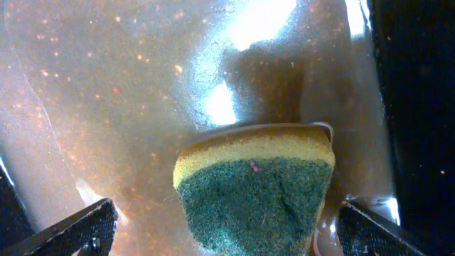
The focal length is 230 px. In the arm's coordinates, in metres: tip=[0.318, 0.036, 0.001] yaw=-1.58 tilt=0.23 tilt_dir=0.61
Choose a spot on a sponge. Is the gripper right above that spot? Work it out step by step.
Sponge: pixel (253, 173)
Where the gripper would land: (224, 211)
Error right in the picture ≈ 0.011 m
Error up in the picture ≈ 0.024 m
Picture right, in the arm's axes = (cos(yaw), sin(yaw)) = (cos(-1.58), sin(-1.58)) = (-0.009, -1.000)
Picture up, in the arm's axes = (-sin(yaw), cos(yaw)) = (1.000, -0.009)
Move = error right × picture right + error up × picture up = 0.011 × (-0.009, -1.000) + 0.024 × (1.000, -0.009) = (0.024, -0.011) m
New position = tip + move = (0.318, 0.036) + (0.024, -0.011) = (0.342, 0.025) m
Length of the move = √(0.024² + (-0.011)²) = 0.026 m
Lined up (within 0.02 m)? 0.026 ≥ 0.02, so no
